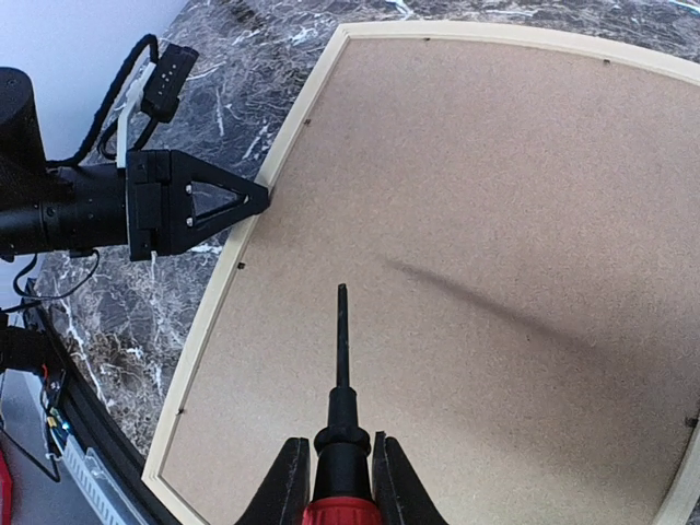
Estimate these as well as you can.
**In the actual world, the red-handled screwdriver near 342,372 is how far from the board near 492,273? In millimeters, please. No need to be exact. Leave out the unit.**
115

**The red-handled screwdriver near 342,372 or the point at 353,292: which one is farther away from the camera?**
point at 353,292

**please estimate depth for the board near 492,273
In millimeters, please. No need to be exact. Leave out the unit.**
194

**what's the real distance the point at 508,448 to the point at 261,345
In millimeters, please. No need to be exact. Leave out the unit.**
171

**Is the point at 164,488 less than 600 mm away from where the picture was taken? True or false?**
true

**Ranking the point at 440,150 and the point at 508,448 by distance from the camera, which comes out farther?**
point at 440,150

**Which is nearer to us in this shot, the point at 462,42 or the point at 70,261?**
point at 462,42

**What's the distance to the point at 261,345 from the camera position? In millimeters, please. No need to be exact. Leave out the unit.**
253

